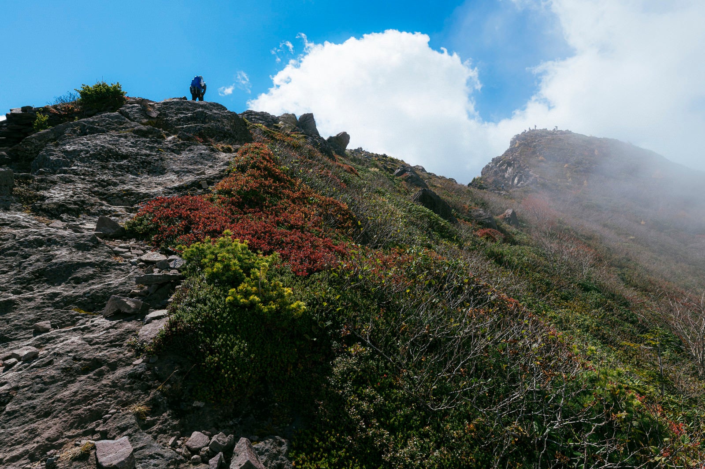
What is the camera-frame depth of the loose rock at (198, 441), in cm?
341.8
